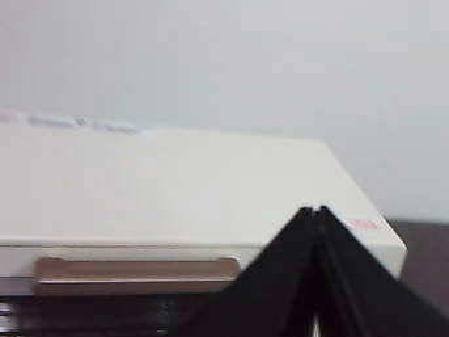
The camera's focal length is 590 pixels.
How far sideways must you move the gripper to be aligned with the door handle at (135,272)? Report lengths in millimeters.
left by 121 mm

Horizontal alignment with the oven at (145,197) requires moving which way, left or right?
left

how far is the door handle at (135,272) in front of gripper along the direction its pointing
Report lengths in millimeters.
231 mm

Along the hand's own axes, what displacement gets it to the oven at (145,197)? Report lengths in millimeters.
left by 131 mm, then down by 157 mm, then forward by 302 mm

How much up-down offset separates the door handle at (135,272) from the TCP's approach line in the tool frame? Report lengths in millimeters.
down by 174 mm

